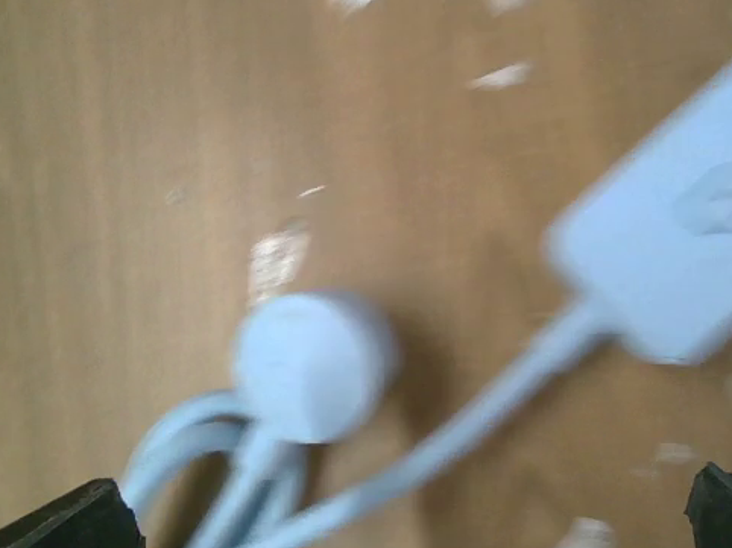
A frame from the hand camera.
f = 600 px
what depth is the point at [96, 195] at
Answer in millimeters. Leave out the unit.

197

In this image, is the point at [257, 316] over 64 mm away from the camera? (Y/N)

Y

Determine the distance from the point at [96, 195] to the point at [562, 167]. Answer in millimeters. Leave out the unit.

145

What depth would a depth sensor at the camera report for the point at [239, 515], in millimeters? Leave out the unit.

153

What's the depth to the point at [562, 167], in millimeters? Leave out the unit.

167

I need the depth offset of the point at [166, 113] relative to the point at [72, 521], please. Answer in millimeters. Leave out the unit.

117

